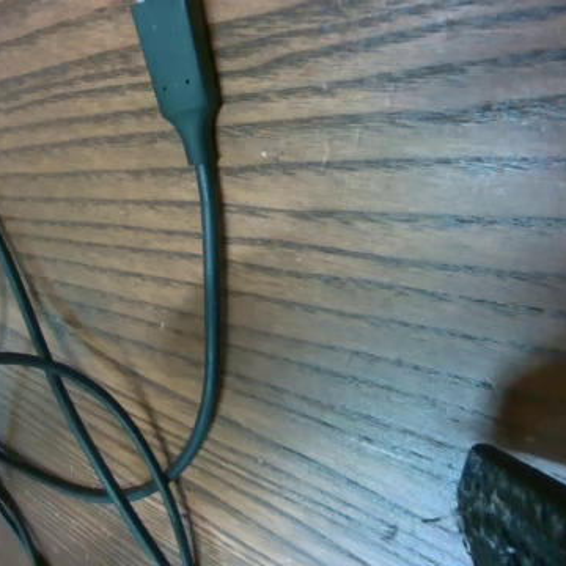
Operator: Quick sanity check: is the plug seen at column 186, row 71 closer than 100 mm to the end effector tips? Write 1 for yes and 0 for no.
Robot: 1
